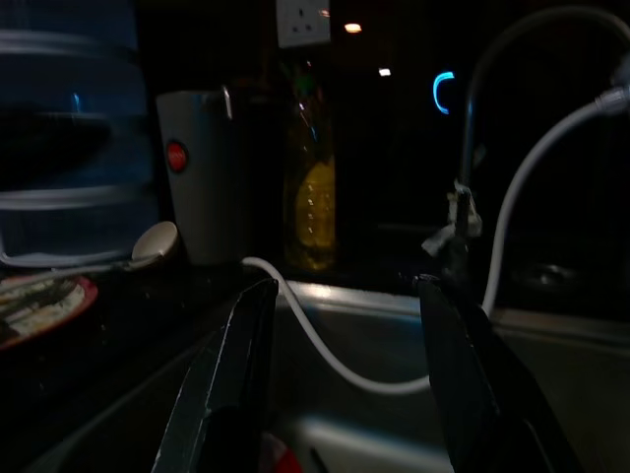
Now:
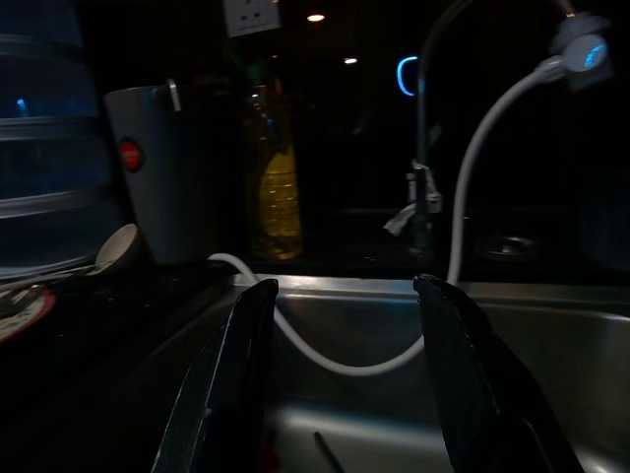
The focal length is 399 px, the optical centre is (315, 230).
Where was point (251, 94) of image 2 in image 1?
[298, 104]
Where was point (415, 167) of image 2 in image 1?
[457, 187]
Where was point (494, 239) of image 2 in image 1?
[533, 267]
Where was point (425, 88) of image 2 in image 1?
[473, 111]
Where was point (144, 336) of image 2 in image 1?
[178, 335]
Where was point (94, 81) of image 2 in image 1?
[145, 81]
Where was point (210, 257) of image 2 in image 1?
[243, 261]
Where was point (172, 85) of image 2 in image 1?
[225, 93]
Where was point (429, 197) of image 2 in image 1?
[469, 219]
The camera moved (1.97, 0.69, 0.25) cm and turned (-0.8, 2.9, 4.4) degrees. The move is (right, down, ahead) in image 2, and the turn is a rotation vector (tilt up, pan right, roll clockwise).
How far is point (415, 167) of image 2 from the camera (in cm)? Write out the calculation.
In image 1: (457, 187)
Lens distortion: small
With the camera's turn undone = (457, 187) rotated by (0.8, -2.9, -4.4) degrees = (431, 172)
Shift in x = 431 − 415 = 16 px
Pixels from centre = 431 − 315 = 116 px
Depth = (focal length × move right − pixels from centre × move ahead) ÷ shift = (399 × 1.97 − 116 × 0.25) ÷ 16 = (786.03 − 29) ÷ 16 = 757.03 ÷ 16 = 47.3 cm
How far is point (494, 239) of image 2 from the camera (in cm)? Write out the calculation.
In image 1: (533, 267)
Lens distortion: small
With the camera's turn undone = (533, 267) rotated by (0.8, -2.9, -4.4) degrees = (509, 245)
Shift in x = 509 − 494 = 15 px
Pixels from centre = 509 − 315 = 194 px
Depth = (focal length × move right − pixels from centre × move ahead) ÷ shift = (399 × 1.97 − 194 × 0.25) ÷ 15 = (786.03 − 48.5) ÷ 15 = 737.53 ÷ 15 = 49.2 cm
